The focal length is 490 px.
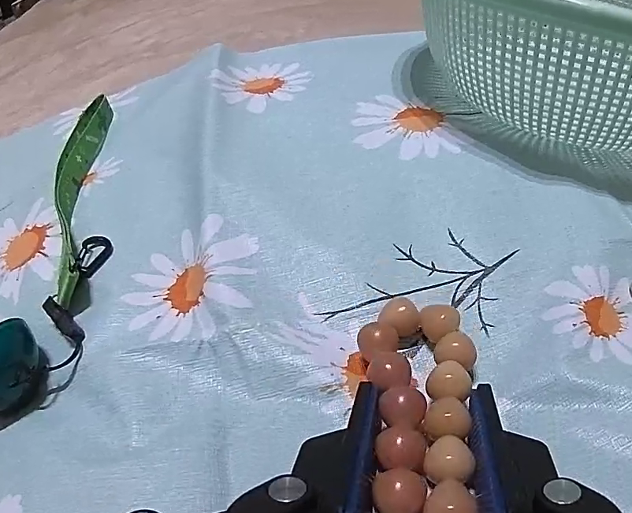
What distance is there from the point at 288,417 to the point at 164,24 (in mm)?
451

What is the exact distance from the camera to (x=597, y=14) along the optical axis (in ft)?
0.428

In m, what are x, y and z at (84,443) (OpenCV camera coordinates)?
(-0.073, 0.054, 0.128)

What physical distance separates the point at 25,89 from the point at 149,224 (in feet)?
1.136

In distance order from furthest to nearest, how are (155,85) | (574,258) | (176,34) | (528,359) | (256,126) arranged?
(176,34) > (155,85) > (256,126) > (574,258) > (528,359)

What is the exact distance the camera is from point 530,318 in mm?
136

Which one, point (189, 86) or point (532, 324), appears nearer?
point (532, 324)

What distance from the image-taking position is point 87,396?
141 millimetres

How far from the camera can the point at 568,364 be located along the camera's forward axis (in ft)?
0.403

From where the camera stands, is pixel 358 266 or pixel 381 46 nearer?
pixel 358 266

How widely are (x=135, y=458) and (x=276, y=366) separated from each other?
5.0 centimetres

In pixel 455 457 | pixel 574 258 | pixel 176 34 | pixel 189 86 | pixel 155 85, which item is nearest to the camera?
pixel 455 457

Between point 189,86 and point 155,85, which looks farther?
point 155,85

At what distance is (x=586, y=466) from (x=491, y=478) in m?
0.043

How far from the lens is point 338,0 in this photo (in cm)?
40.4

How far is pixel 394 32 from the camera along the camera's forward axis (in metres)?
0.313

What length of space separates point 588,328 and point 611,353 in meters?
0.011

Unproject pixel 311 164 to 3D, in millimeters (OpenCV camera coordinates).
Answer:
(-3, -39, 206)

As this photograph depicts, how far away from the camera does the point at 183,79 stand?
0.290 m

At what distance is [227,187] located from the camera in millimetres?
200

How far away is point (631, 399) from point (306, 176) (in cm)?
14.7

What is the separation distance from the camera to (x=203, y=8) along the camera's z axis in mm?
462

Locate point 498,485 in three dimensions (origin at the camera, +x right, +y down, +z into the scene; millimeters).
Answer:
(32, 42, 77)
